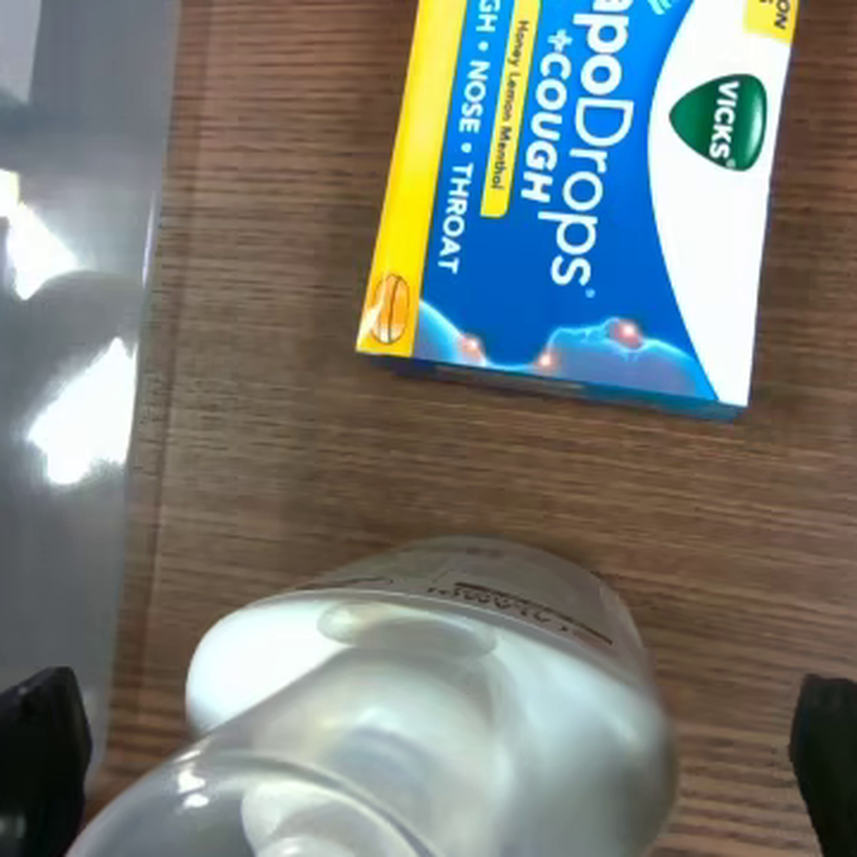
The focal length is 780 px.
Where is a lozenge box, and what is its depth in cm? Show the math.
Pixel: (570, 258)
Edges: (394, 162), (765, 210)
Apparent size = √((765 − 394)² + (210 − 162)²) = 374 px
Physical size ≈ 7.5 cm
Distance from the camera = focal length × physical size / apparent size = 780 × 7.5 / 374 = 15.6 cm
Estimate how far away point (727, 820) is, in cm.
17.1
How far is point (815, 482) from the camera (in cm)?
17.3
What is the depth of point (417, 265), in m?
0.161
